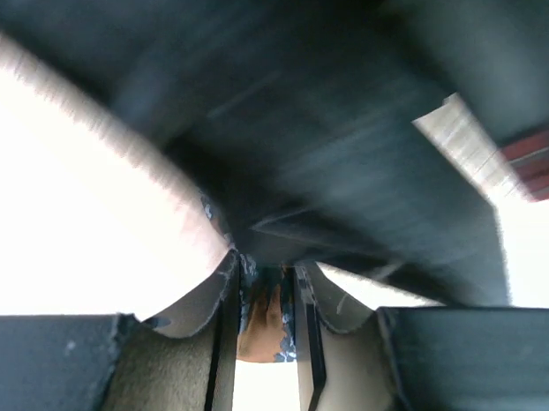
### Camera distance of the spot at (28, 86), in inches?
I'd estimate 5.2in.

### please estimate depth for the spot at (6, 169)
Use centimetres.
I'd say 14.1cm.

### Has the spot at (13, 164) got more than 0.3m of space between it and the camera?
no

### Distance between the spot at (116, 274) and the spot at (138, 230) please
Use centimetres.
About 2.4cm.

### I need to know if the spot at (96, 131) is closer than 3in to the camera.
no

